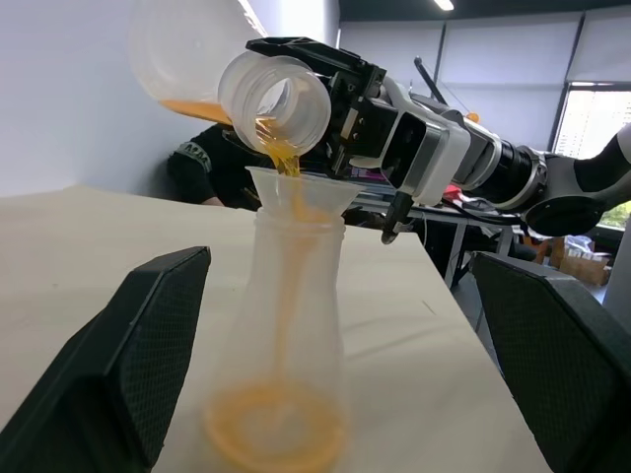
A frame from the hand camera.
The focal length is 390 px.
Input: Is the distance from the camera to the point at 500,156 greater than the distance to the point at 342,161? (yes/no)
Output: yes
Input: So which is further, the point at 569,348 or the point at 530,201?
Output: the point at 530,201
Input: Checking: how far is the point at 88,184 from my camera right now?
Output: 844 millimetres
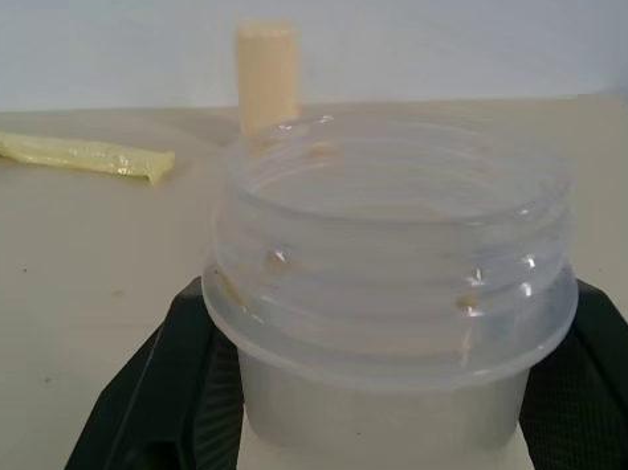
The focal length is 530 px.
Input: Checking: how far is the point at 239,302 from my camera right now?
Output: 70 millimetres
